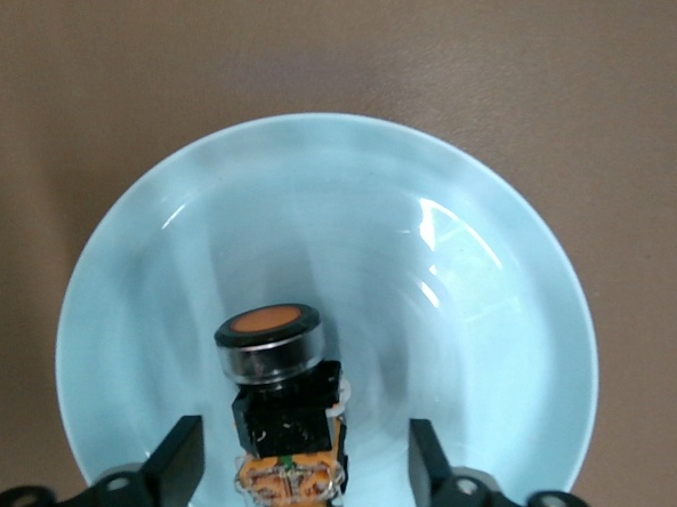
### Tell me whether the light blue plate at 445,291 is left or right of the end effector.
Measured against the claw, the light blue plate at 445,291 lies right.

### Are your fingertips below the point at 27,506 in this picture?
No.

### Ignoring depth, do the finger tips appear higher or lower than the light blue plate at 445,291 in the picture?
The finger tips are lower in the picture.

